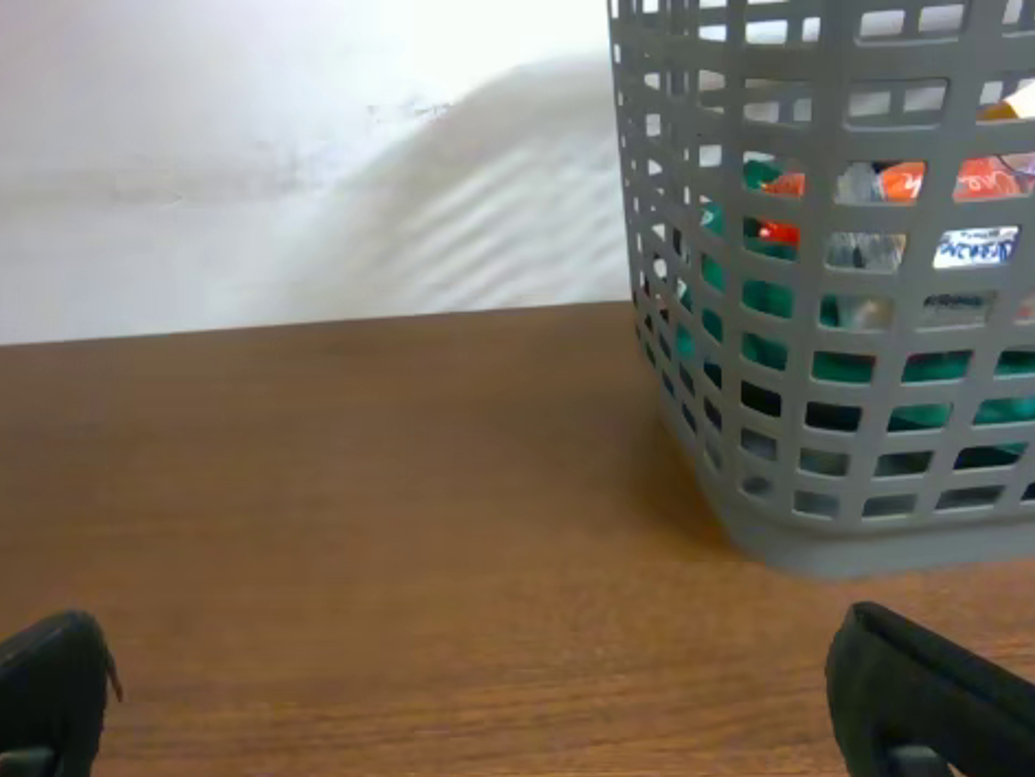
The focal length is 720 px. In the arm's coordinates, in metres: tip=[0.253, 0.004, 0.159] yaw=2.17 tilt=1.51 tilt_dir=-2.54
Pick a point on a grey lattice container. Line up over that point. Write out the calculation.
Grey lattice container: at (819, 86)
Going straight down, the gripper lands: below the picture
Gap right in the picture ≈ 0.099 m
Gap up in the picture ≈ 0.156 m
Picture right, in the arm's axes = (cos(yaw), sin(yaw)) = (cos(2.17), sin(2.17)) = (-0.564, 0.826)
Picture up, in the arm's axes = (-sin(yaw), cos(yaw)) = (-0.826, -0.564)
Move = gap right · picture right + gap up · picture up = 0.099 · (-0.564, 0.826) + 0.156 · (-0.826, -0.564) = (-0.185, -0.006) m
New position = tip + move = (0.253, 0.004) + (-0.185, -0.006) = (0.068, -0.002) m
Distance to move = √((-0.185)² + (-0.006)²) = 0.185 m
Lined up already (within 0.02 m)? 0.185 ≥ 0.02, so no
